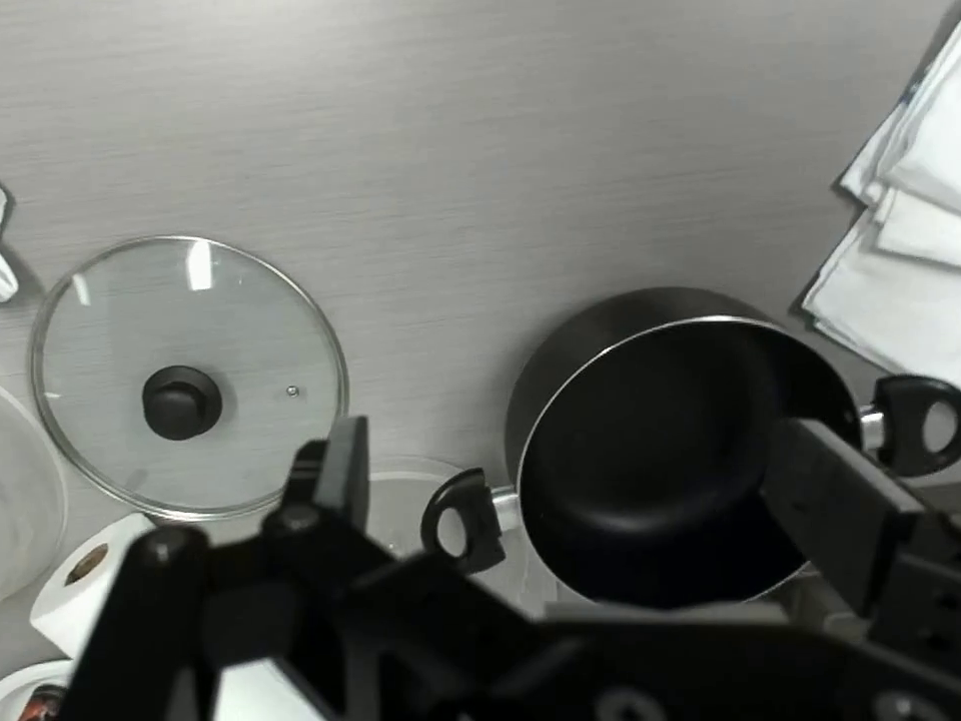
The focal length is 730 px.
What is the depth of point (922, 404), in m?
0.494
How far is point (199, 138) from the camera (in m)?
0.519
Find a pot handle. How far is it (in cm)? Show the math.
Position in the image: (460, 494)
Opposite edges: (420, 535), (496, 514)
Span in pixels = √((496 − 420)² + (535 − 514)²) = 79 px
Actual span ≈ 5.6 cm
Distance = focal length × actual span / span in pixels = 730 × 5.6 / 79 = 51.7 cm
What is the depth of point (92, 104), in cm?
50.8
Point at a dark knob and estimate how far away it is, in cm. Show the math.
Position in the image: (180, 392)
Opposite edges: (143, 408), (220, 395)
Span in pixels = √((220 − 143)² + (408 − 395)²) = 78 px
Actual span ≈ 5.5 cm
Distance = focal length × actual span / span in pixels = 730 × 5.5 / 78 = 51.5 cm
